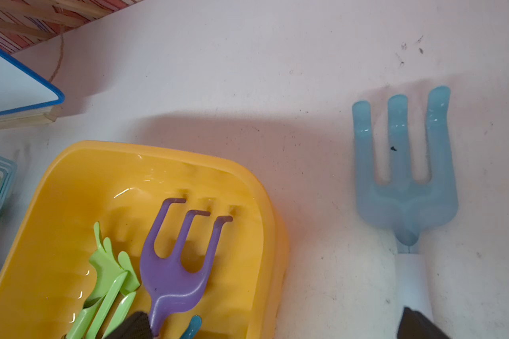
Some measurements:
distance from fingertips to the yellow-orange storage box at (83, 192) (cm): 27.4
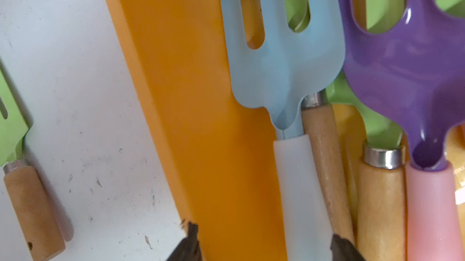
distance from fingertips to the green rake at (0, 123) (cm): 30.4
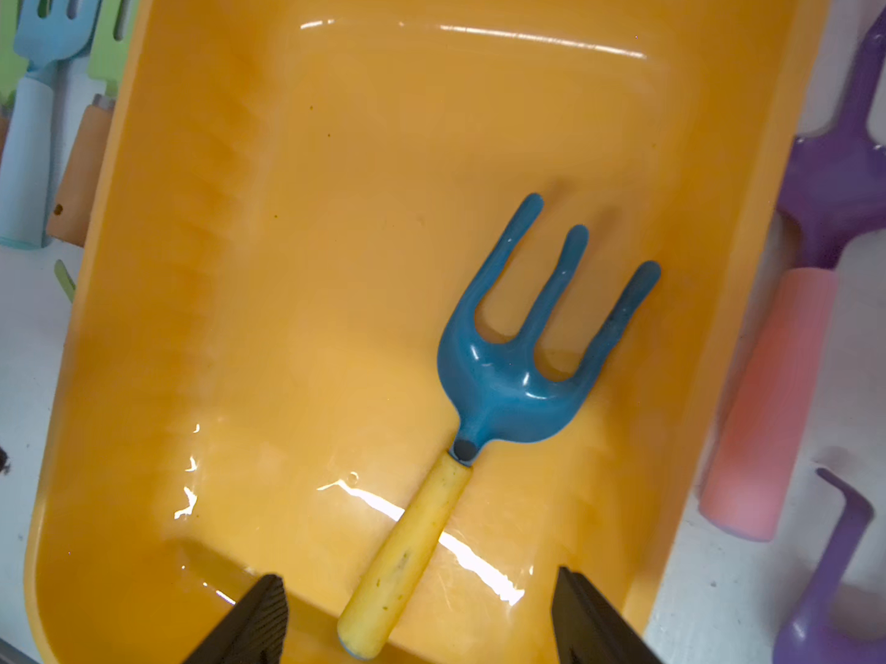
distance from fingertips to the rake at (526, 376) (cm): 11.7
